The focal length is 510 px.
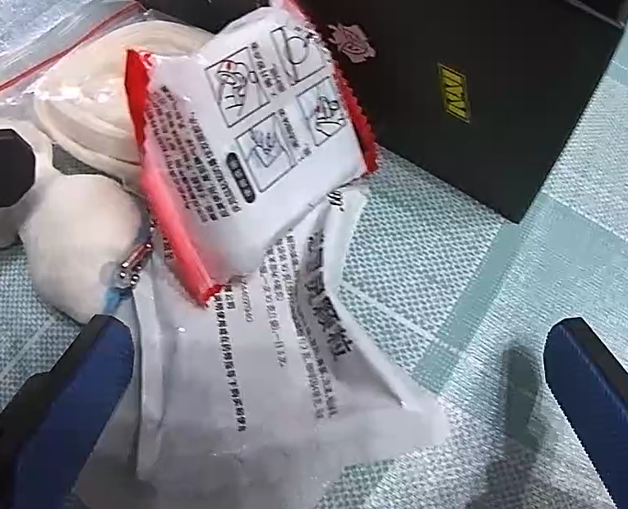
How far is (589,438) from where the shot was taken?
0.087 meters

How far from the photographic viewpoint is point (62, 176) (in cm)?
12.8

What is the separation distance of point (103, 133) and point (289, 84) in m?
0.058

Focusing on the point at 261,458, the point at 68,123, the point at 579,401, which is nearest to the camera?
the point at 579,401

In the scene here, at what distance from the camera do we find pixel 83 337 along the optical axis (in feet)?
0.328

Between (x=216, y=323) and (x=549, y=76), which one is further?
(x=216, y=323)

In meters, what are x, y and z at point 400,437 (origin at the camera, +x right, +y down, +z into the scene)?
(0.019, 0.042, 0.108)

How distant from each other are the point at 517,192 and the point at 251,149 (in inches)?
2.93

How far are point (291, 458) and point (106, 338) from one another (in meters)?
0.050

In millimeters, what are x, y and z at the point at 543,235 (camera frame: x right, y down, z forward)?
(69, -4, 141)

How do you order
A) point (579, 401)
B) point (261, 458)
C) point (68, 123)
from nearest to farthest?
point (579, 401), point (261, 458), point (68, 123)

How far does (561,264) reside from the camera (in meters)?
0.136

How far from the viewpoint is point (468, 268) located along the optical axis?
0.447 ft

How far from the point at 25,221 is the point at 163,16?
9.3 centimetres

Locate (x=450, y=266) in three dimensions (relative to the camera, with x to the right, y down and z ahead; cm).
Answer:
(3.8, 0.4, 13.7)

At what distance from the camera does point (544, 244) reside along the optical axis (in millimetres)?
139

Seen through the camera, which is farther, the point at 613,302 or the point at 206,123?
the point at 613,302

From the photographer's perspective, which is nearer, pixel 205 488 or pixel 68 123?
pixel 205 488

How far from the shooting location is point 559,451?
111mm

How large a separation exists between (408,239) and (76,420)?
0.098 m

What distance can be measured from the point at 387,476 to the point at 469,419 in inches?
0.98

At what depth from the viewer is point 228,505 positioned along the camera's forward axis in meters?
0.108

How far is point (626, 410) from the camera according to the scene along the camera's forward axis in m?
0.074
